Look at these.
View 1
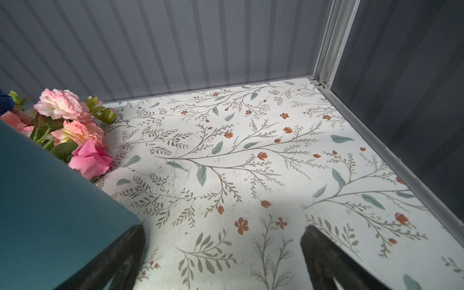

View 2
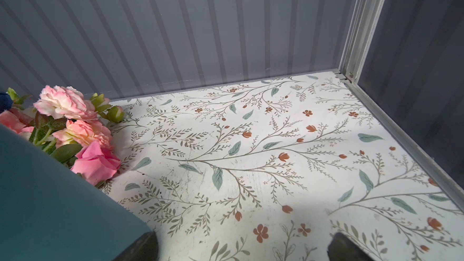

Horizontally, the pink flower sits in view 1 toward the left.
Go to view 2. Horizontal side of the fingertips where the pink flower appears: left
